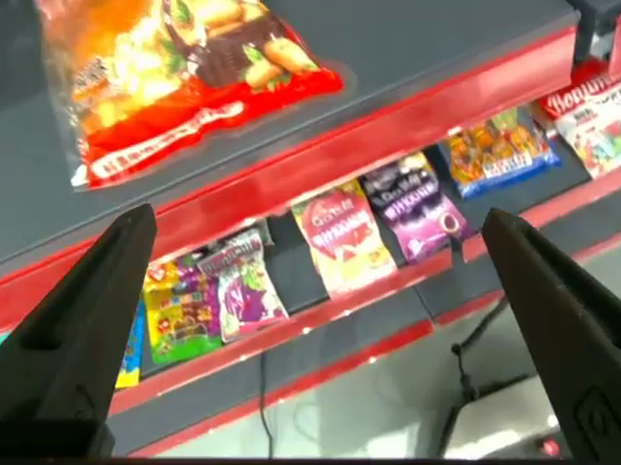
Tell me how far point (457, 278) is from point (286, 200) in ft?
2.642

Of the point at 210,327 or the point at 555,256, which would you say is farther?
the point at 210,327

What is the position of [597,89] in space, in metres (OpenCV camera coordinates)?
(0.426, -0.213, 0.663)

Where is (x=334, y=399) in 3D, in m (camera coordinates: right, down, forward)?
(0.054, 0.390, 0.990)

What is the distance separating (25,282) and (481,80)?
0.314 m

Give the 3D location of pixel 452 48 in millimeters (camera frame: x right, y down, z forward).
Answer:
(89, -116, 277)

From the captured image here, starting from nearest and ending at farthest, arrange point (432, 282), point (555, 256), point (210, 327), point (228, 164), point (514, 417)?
point (555, 256), point (228, 164), point (210, 327), point (514, 417), point (432, 282)

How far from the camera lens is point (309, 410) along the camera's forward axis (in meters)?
0.982

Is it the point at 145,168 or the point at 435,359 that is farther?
the point at 435,359

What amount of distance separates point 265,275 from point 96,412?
539 millimetres

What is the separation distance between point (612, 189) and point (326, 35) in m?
0.597

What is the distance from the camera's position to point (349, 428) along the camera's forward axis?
3.187 ft

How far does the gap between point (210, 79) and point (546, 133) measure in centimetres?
60.5

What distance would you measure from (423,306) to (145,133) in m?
0.834

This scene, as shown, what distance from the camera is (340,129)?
10.53 inches

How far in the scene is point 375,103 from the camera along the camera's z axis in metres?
0.268

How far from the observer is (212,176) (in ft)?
0.856

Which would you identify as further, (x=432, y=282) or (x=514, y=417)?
(x=432, y=282)

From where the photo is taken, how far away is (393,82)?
27.2 cm

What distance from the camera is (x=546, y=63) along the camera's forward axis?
0.929 ft

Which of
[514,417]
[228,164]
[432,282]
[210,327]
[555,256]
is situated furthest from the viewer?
[432,282]

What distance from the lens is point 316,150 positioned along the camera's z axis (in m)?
0.267

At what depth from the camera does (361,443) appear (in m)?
0.962
